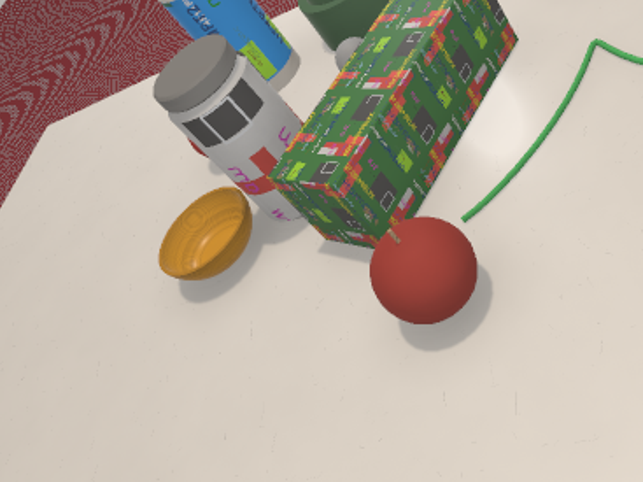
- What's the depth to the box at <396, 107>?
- Roughly 19.2in
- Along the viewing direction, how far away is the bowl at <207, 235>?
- Roughly 25.1in
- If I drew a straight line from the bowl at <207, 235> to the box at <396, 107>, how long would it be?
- Roughly 8.7in
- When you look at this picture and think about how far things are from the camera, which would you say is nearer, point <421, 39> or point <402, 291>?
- Point <402, 291>
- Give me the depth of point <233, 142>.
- Roughly 20.9in
